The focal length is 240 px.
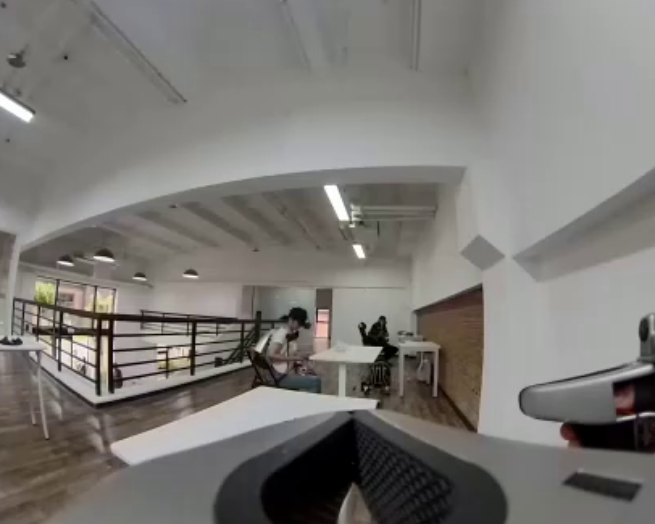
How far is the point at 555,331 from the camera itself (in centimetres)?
82.4

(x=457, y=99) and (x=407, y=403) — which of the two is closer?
(x=457, y=99)

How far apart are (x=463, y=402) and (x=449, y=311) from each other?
1050mm

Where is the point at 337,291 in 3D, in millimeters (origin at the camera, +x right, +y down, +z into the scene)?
(204, 558, 4667)

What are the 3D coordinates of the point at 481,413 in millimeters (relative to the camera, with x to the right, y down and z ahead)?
(1000, 956, 1215)

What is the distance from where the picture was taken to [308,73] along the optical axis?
1.745m

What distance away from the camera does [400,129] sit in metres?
1.485

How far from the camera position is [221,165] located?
67.54 inches

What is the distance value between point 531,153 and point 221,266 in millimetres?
4778

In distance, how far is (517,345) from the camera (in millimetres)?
997

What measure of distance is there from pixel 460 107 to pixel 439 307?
7.735 feet

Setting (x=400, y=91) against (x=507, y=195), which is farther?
(x=400, y=91)

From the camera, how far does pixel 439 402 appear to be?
8.162 feet

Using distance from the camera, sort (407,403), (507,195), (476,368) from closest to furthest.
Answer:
(507,195) < (476,368) < (407,403)

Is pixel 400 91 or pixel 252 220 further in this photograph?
pixel 252 220

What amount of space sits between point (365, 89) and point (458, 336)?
2.393m

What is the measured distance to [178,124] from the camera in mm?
1965

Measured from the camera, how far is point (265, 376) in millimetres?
2000

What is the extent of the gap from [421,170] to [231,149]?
4.489ft

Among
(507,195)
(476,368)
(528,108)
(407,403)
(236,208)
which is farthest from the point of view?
(236,208)

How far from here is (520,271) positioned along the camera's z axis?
1088 millimetres

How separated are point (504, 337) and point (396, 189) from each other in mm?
2392

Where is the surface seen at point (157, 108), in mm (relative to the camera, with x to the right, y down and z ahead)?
(-1653, -1547, 1961)
